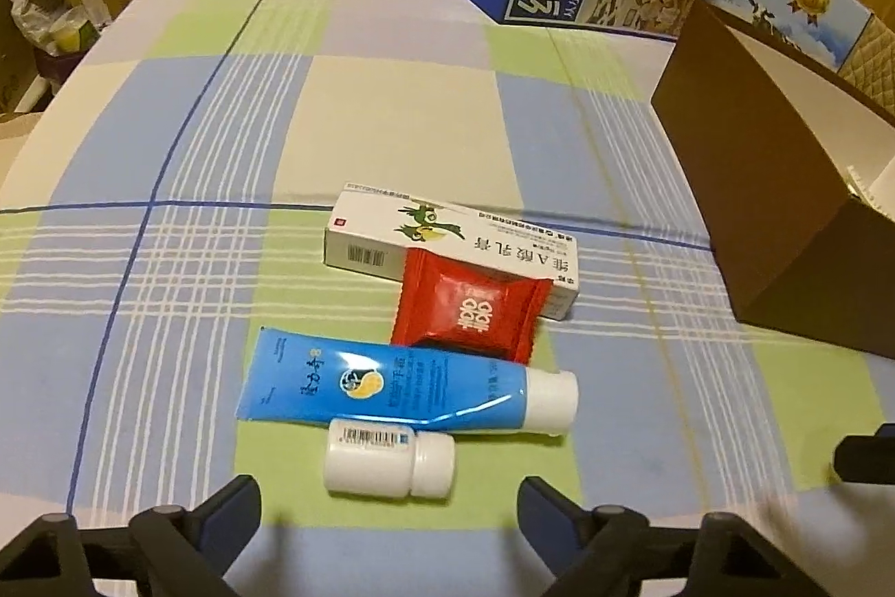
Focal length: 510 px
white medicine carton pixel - (444,245)
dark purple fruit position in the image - no dark purple fruit in view
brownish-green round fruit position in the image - not found
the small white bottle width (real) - 2.7 centimeters
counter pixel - (418,95)
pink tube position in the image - no pink tube in this image
